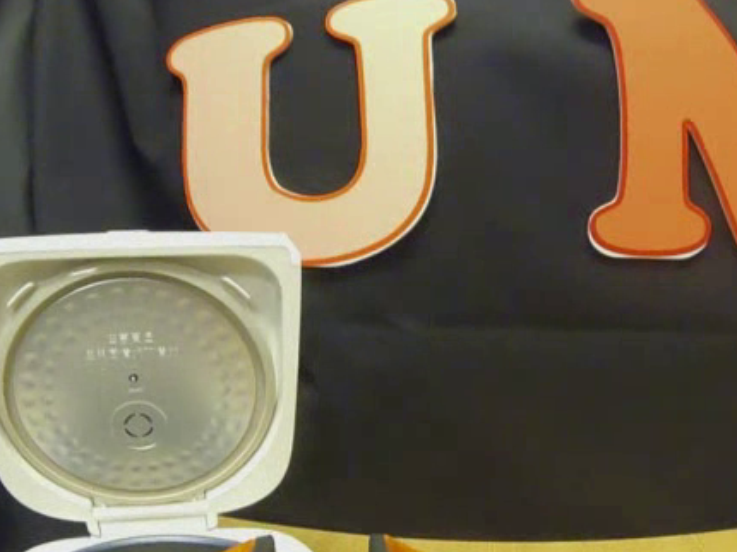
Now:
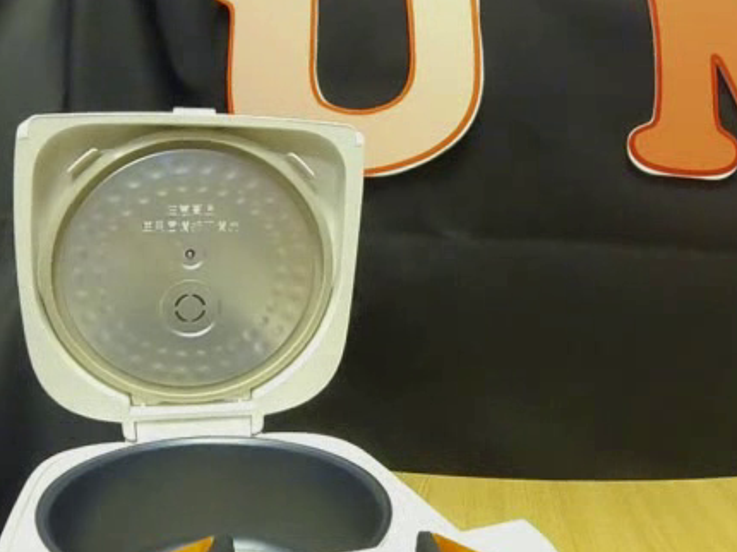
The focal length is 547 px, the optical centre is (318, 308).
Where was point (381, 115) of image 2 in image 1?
[334, 202]
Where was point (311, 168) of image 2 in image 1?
[246, 290]
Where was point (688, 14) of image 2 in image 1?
[658, 75]
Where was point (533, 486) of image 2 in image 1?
[499, 547]
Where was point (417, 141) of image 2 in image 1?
[370, 229]
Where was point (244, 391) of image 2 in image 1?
[197, 493]
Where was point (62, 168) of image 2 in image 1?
[3, 302]
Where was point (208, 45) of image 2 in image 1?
[166, 117]
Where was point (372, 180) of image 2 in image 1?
[325, 274]
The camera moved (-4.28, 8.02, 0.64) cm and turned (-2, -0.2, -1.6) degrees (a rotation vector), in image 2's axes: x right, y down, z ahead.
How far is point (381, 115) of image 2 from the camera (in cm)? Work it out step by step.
Match in image 1: (334, 202)
Lens distortion: too large to triangulate
Depth ≈ 50.6 cm
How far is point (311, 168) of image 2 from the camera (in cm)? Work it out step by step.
Match in image 1: (246, 290)
Lens distortion: too large to triangulate
Depth ≈ 37.0 cm
